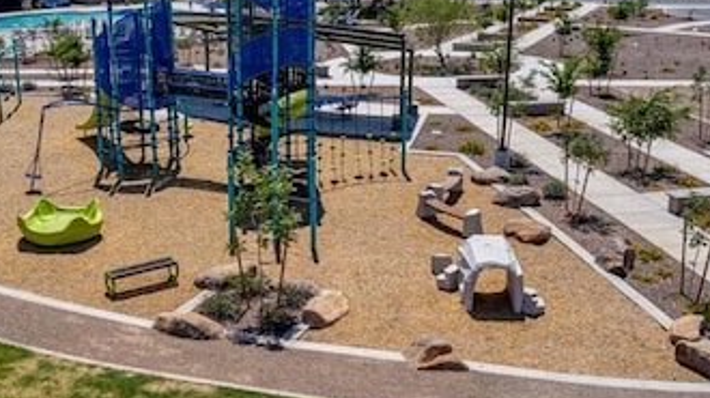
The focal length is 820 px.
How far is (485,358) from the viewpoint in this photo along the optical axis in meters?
16.0

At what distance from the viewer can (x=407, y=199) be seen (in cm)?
2547

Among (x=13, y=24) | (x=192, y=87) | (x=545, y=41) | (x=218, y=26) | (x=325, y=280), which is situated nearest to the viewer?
(x=325, y=280)

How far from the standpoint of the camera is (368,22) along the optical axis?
226 feet

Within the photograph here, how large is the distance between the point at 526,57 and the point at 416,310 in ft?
125

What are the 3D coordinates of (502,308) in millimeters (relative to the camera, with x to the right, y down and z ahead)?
(3160, 2363, 18107)

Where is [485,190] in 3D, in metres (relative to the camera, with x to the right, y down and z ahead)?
(4.10, -0.28, 26.47)

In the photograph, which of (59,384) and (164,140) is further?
(164,140)

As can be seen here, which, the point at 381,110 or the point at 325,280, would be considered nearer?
the point at 325,280

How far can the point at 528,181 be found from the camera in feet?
89.9

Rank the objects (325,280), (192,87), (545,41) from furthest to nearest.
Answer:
(545,41) > (192,87) > (325,280)

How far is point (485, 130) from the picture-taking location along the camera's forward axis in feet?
113

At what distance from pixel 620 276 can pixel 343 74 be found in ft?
98.8

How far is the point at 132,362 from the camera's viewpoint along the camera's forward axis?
1531 cm

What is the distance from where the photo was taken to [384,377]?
1507 centimetres

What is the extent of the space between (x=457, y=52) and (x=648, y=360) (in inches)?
1634

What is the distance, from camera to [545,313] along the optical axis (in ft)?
58.9

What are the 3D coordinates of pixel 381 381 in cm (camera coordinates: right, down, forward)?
(47, 328, 1491)

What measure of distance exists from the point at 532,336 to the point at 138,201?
529 inches

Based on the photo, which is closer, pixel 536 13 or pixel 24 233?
pixel 24 233

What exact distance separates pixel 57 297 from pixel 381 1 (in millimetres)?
59278

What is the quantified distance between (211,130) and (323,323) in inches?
753

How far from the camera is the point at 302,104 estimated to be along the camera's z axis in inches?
1058
